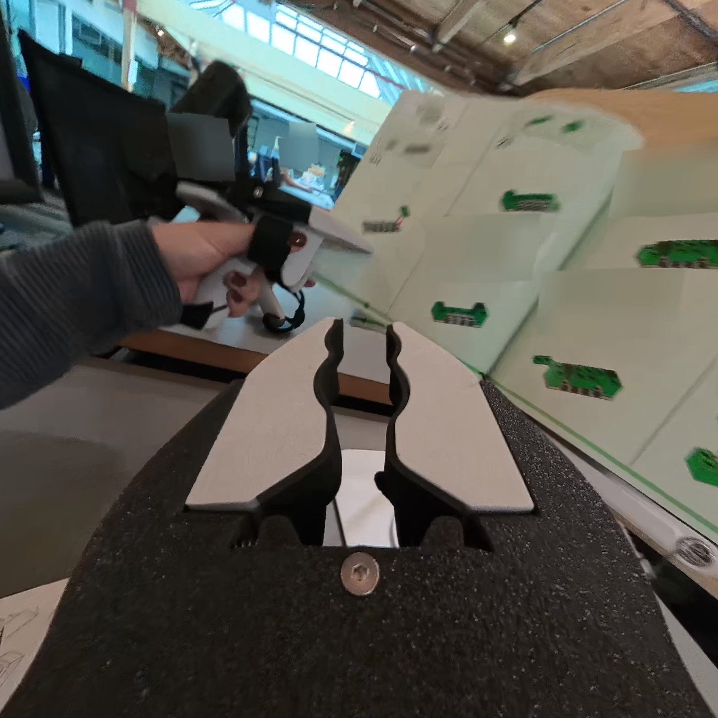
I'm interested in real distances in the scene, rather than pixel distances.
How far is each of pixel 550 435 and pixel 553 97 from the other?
0.247 metres

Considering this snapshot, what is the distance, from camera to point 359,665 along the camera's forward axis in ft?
0.138

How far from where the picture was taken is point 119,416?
307 mm

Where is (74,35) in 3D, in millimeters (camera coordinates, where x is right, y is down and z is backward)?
(-4067, -4641, -4564)

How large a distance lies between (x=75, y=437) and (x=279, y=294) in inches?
14.43

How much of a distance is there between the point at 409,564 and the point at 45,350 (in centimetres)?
24.9

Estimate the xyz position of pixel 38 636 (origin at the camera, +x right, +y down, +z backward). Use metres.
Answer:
(-0.157, 0.135, -0.167)

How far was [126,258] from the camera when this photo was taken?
0.201 metres

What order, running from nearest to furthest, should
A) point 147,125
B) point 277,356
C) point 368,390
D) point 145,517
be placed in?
point 145,517 → point 277,356 → point 368,390 → point 147,125

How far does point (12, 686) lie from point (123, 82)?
725.6 cm

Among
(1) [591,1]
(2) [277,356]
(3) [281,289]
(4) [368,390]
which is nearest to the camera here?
(2) [277,356]

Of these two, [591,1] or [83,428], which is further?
[591,1]

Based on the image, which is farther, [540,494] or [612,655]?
[540,494]

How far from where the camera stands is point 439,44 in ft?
14.306

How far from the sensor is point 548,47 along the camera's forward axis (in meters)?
3.996

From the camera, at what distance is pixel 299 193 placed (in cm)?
403.0

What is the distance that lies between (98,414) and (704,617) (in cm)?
84.3

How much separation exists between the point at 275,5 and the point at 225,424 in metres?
6.193

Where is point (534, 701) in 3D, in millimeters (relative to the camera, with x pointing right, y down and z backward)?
(21, 40, -40)

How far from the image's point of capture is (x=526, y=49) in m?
4.310

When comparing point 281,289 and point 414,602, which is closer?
point 414,602

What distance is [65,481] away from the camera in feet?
0.795

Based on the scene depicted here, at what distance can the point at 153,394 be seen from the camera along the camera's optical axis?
0.344 m
